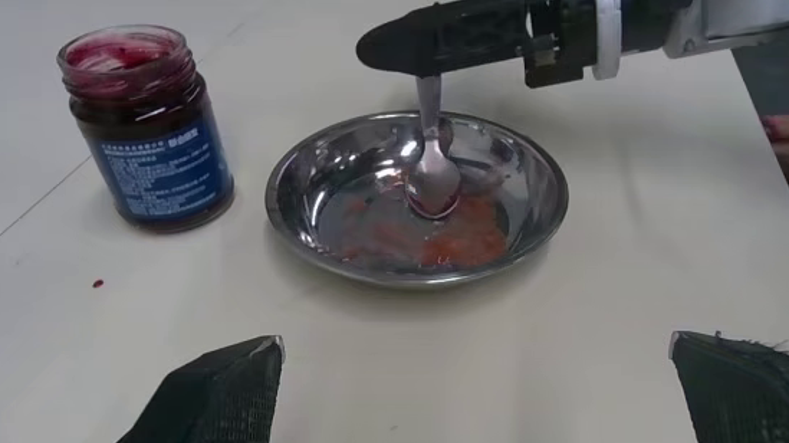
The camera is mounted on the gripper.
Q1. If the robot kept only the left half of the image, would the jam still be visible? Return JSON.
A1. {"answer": "yes"}

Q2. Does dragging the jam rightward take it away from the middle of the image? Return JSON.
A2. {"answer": "no"}

